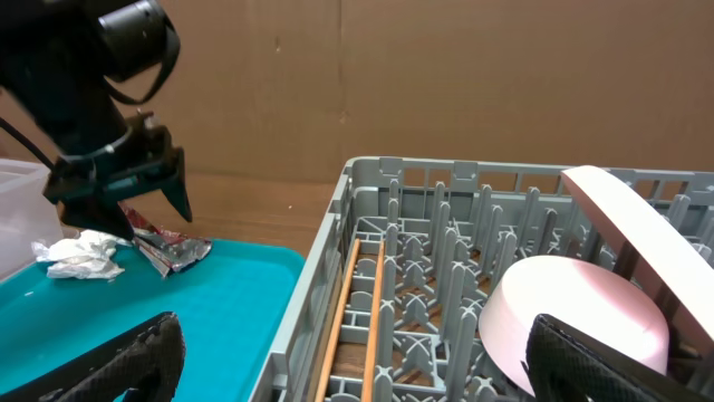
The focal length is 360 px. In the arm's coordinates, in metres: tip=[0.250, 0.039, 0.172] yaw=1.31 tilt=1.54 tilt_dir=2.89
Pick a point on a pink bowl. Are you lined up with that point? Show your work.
Pink bowl: at (559, 286)
Going straight down, the gripper lands: below the image
Offset right in the image ≈ 0.144 m
Offset up in the image ≈ 0.132 m
Image right, in the arm's axes = (cos(yaw), sin(yaw)) = (cos(1.31), sin(1.31)) = (0.258, 0.966)
Image up, in the arm's axes = (-sin(yaw), cos(yaw)) = (-0.966, 0.258)
Move = offset right · image right + offset up · image up = 0.144 · (0.258, 0.966) + 0.132 · (-0.966, 0.258) = (-0.090, 0.173) m
Target = tip + move = (0.250, 0.039) + (-0.090, 0.173) = (0.160, 0.212) m
Length of the move = √((-0.090)² + 0.173²) = 0.195 m
Lined up (within 0.02 m)? 0.195 ≥ 0.02, so no
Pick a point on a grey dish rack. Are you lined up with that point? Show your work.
Grey dish rack: at (466, 217)
Going straight down, the gripper lands: below the image
Offset right in the image ≈ 0.149 m
Offset up in the image ≈ 0.357 m
Image right, in the arm's axes = (cos(yaw), sin(yaw)) = (cos(1.31), sin(1.31)) = (0.258, 0.966)
Image up, in the arm's axes = (-sin(yaw), cos(yaw)) = (-0.966, 0.258)
Move = offset right · image right + offset up · image up = 0.149 · (0.258, 0.966) + 0.357 · (-0.966, 0.258) = (-0.306, 0.236) m
Target = tip + move = (0.250, 0.039) + (-0.306, 0.236) = (-0.056, 0.275) m
Length of the move = √((-0.306)² + 0.236²) = 0.386 m
Lined up (within 0.02 m)? 0.386 ≥ 0.02, so no
